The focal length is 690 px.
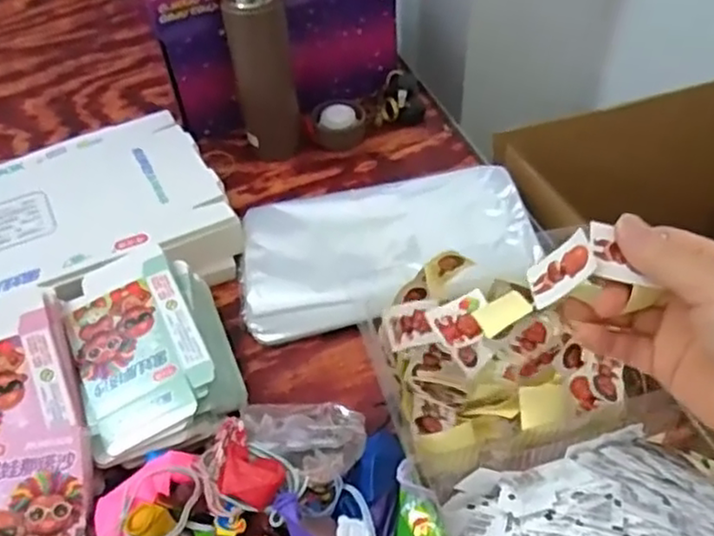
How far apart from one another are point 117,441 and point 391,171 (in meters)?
0.380

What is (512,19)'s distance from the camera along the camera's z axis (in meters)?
1.004

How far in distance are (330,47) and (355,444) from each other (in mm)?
452

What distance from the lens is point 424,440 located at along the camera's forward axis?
456mm

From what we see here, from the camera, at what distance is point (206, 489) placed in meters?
0.418

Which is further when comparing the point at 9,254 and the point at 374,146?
the point at 374,146

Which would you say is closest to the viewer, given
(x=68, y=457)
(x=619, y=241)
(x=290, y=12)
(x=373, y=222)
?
(x=619, y=241)

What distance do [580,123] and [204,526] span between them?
0.546 meters

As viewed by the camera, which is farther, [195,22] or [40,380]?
[195,22]

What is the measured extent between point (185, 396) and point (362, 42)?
0.451 metres

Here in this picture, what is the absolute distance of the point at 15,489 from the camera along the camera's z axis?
1.365 feet

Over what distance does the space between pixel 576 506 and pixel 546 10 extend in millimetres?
815

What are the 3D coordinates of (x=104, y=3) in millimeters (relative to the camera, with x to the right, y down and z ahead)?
(-367, -384, 992)

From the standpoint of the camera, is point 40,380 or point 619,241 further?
point 40,380

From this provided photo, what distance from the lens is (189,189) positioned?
1.966 feet

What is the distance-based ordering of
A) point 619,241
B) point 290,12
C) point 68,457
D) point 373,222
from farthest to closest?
point 290,12, point 373,222, point 68,457, point 619,241

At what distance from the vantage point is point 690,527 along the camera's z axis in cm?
39.4

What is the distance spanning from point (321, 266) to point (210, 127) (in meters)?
0.257

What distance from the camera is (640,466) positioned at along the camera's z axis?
0.422 metres

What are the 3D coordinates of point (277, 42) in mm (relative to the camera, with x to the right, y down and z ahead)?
(-75, -213, 648)

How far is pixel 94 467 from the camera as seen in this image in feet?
1.447

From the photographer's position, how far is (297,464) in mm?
436

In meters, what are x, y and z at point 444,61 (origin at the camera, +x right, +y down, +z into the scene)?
(0.138, -0.326, 1.081)
